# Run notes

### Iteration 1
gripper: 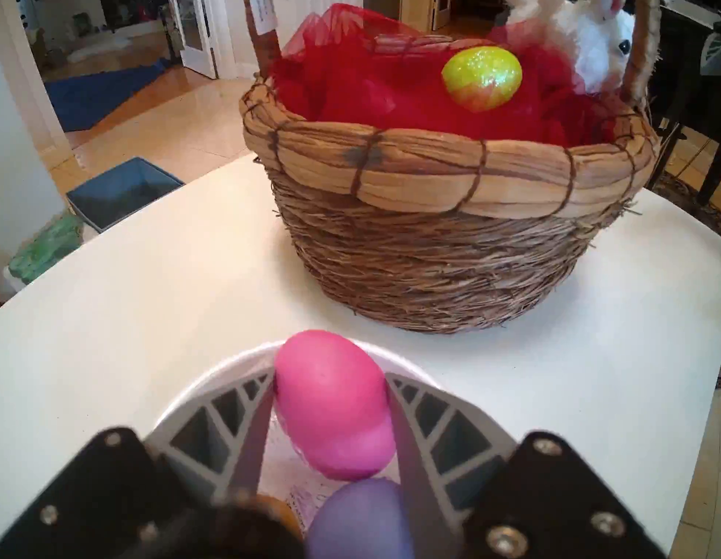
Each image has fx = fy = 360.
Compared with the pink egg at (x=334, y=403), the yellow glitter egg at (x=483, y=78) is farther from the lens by 56 millimetres.
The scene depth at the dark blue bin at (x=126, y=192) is 1310 millimetres.

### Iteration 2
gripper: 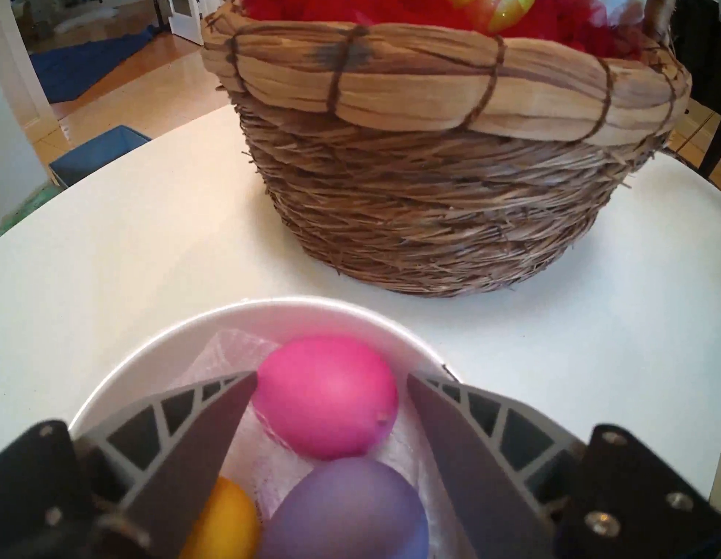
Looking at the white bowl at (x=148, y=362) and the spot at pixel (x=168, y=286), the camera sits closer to the white bowl at (x=148, y=362).
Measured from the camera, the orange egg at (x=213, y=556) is 80 millimetres away.
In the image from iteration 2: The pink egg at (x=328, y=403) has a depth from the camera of 111 millimetres.
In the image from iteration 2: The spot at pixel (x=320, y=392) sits 112 millimetres from the camera.

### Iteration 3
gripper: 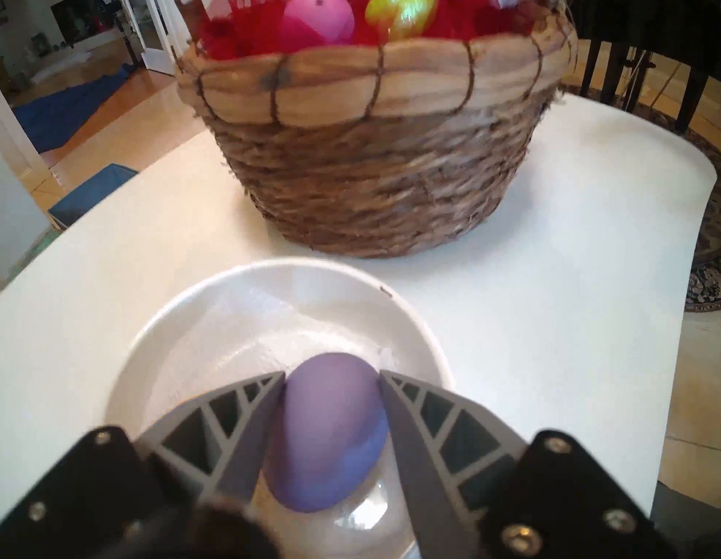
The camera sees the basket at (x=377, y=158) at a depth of 164 millimetres.
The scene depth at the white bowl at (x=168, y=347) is 155 millimetres.
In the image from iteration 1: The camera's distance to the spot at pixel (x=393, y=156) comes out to 130 millimetres.
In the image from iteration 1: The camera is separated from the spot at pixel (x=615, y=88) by 192 millimetres.
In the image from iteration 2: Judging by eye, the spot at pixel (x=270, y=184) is 172 millimetres from the camera.
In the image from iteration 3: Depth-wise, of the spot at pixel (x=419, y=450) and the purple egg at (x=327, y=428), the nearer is the spot at pixel (x=419, y=450).
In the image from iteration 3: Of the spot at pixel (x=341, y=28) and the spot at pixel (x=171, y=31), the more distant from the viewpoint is the spot at pixel (x=171, y=31).
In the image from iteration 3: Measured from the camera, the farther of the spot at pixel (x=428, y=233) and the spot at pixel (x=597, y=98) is the spot at pixel (x=597, y=98).
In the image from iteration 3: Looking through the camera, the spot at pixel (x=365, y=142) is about 155 millimetres away.
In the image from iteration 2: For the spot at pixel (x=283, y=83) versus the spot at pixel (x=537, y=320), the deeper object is the spot at pixel (x=537, y=320).
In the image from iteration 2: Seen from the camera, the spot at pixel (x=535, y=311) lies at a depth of 195 millimetres.
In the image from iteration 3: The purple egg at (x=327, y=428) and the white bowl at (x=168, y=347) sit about 90 millimetres from each other.
